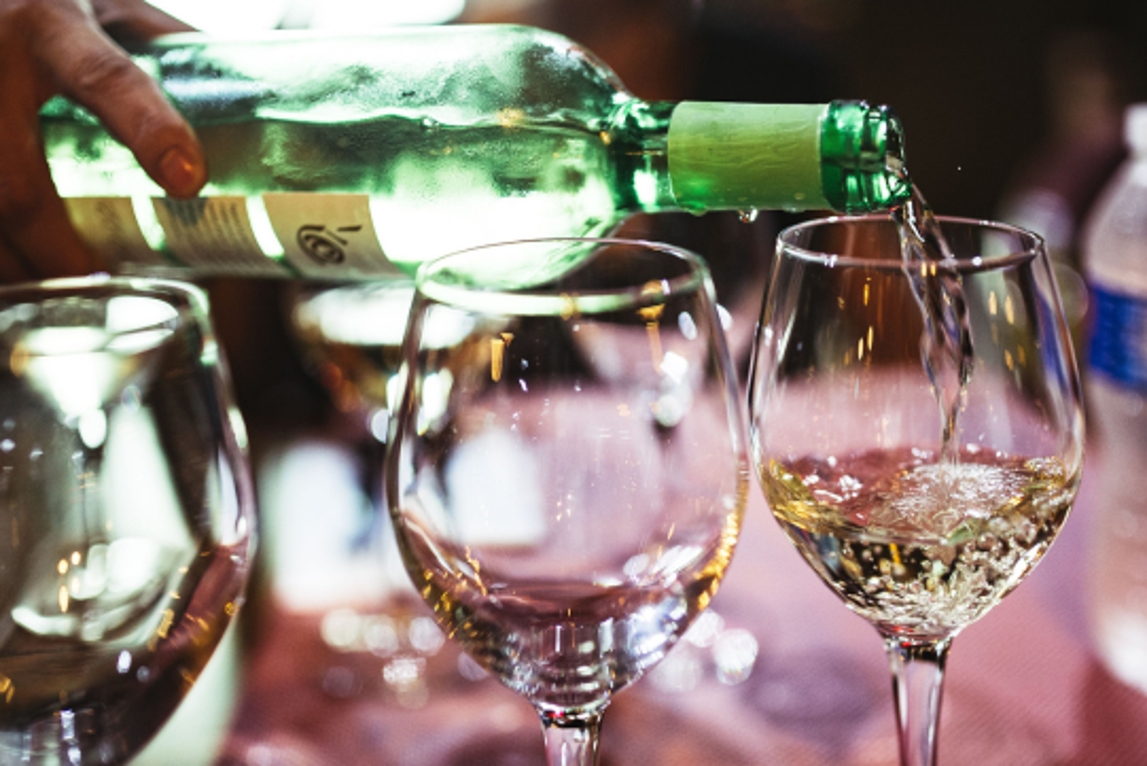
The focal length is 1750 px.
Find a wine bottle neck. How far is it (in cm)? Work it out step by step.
Location: (785, 158)
Edges: (666, 153), (902, 160)
Span in pixels = sqrt((902 - 666)^2 + (160 - 153)^2) = 236 px
True span ≈ 6.7 cm
Distance from the camera = focal length * true span / span in pixels = 1750 * 6.7 / 236 = 49.7 cm
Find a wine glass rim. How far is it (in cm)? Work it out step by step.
Location: (558, 298)
Edges: (416, 289), (709, 276)
Span in pixels = sqrt((709 - 416)^2 + (289 - 276)^2) = 293 px
True span ≈ 7.4 cm
Distance from the camera = focal length * true span / span in pixels = 1750 * 7.4 / 293 = 44.2 cm
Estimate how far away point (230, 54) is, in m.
0.575
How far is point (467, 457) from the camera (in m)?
0.452
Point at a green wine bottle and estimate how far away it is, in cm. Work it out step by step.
Location: (437, 153)
Edges: (49, 160), (902, 141)
Span in pixels = sqrt((902 - 49)^2 + (160 - 141)^2) = 853 px
True span ≈ 27.0 cm
Distance from the camera = focal length * true span / span in pixels = 1750 * 27.0 / 853 = 55.4 cm
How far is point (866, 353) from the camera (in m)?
0.511
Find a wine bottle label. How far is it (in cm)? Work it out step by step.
Location: (236, 236)
Edges: (71, 219), (380, 249)
Span in pixels = sqrt((380 - 71)^2 + (249 - 219)^2) = 310 px
True span ≈ 10.1 cm
Distance from the camera = focal length * true span / span in pixels = 1750 * 10.1 / 310 = 57.0 cm
